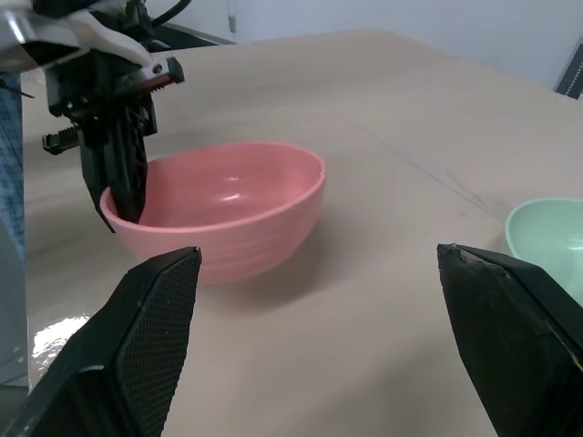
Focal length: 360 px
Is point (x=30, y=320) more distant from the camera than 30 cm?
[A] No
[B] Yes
A
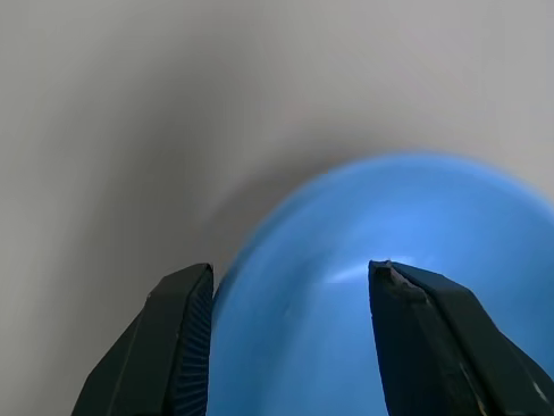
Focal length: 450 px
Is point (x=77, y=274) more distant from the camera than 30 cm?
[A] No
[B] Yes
A
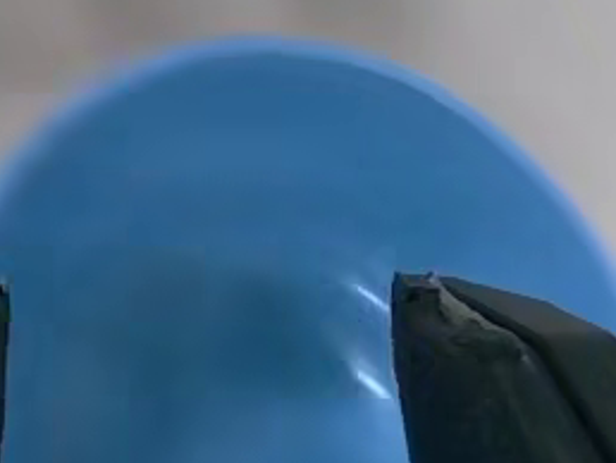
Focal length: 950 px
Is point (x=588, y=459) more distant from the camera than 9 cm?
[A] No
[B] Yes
A
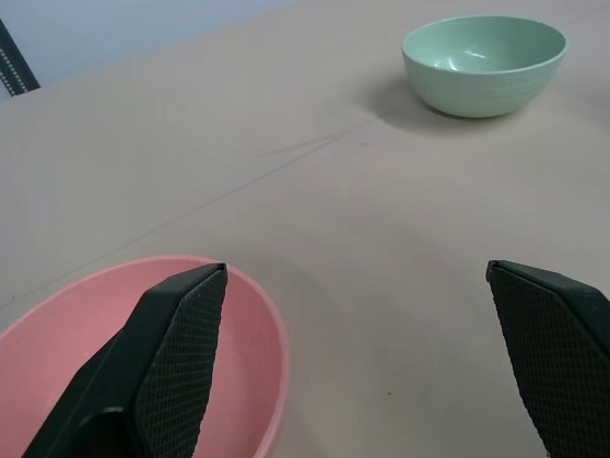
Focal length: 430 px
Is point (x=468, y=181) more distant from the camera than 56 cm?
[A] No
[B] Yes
A
